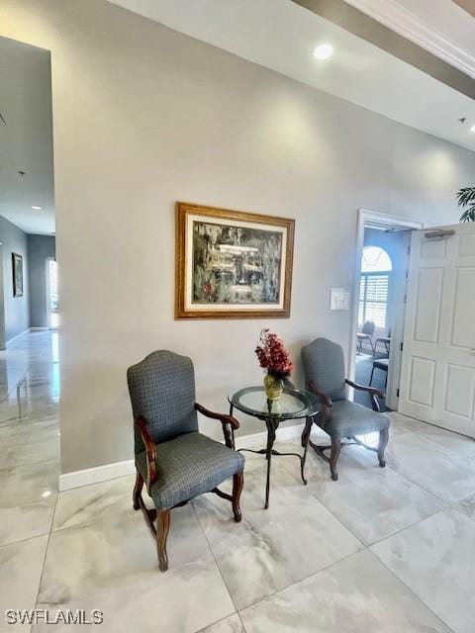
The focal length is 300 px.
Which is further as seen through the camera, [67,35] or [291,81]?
[291,81]

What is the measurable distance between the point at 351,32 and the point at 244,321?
2.25 metres

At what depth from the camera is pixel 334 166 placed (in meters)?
3.05

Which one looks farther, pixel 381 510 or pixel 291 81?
pixel 291 81

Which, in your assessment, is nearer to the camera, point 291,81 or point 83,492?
point 83,492

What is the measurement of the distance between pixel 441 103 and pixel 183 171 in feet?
9.21

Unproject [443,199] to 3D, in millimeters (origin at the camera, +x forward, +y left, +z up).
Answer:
(3857, -2647, 1505)

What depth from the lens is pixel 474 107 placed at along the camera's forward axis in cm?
312

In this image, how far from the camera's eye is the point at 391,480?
240 cm

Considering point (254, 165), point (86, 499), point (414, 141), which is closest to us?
point (86, 499)

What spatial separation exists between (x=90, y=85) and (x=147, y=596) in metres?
3.04

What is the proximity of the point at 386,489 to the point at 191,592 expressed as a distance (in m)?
1.59

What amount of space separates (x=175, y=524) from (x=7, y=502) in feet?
3.88

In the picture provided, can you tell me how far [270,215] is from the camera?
9.05 feet

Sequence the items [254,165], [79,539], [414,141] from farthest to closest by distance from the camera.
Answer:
[414,141] > [254,165] > [79,539]

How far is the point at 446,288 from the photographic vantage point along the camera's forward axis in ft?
10.8

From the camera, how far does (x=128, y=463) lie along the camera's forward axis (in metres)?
2.40

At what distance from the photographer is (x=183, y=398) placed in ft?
6.91

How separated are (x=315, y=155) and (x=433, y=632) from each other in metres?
3.37

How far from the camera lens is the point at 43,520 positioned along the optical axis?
190 centimetres

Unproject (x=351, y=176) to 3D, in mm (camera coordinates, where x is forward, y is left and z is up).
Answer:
(3148, -1197, 1466)

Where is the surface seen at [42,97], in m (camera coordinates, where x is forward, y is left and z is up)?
(2.62, 1.70, 1.91)

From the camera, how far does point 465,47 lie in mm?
2273
